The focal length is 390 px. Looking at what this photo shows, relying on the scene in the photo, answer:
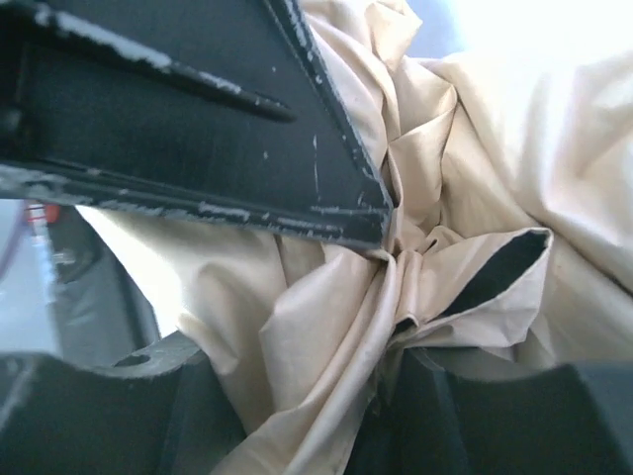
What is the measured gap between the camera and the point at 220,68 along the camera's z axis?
0.207 feet

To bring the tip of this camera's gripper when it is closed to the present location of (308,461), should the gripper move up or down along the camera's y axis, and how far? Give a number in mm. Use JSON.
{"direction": "down", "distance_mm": 33}

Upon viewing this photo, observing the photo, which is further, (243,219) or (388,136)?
(388,136)

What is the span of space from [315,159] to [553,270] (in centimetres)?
7.2

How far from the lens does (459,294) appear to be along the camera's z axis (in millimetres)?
94

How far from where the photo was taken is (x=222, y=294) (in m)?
0.082

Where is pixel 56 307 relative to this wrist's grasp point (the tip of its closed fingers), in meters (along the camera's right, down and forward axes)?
(-0.238, 0.041, 0.201)

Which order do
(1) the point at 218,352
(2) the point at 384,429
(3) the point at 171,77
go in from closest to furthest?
(3) the point at 171,77 < (1) the point at 218,352 < (2) the point at 384,429

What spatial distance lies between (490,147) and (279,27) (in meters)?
0.072

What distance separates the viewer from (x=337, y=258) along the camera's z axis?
0.301 ft

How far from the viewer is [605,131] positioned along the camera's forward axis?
96mm

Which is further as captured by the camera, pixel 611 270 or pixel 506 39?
pixel 506 39

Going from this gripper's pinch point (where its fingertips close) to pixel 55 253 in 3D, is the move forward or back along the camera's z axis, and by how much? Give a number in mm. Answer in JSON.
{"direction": "forward", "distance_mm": 194}

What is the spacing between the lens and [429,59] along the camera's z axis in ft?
0.421

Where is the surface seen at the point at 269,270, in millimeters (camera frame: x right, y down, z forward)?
(-11, 6, 88)

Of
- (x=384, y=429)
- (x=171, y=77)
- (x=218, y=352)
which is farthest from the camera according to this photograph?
(x=384, y=429)

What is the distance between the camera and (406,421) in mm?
81

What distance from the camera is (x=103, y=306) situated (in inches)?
11.64

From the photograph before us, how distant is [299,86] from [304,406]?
68mm

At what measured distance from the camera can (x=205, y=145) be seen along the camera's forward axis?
66mm

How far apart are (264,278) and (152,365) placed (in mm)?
29

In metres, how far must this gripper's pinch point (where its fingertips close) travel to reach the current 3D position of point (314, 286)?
0.060

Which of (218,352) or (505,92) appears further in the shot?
(505,92)

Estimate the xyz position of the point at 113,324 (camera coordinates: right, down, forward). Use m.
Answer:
(-0.153, 0.061, 0.288)

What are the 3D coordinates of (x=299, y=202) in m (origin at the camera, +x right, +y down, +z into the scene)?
(-0.004, -0.009, 0.081)

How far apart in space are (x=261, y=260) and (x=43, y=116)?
0.047 metres
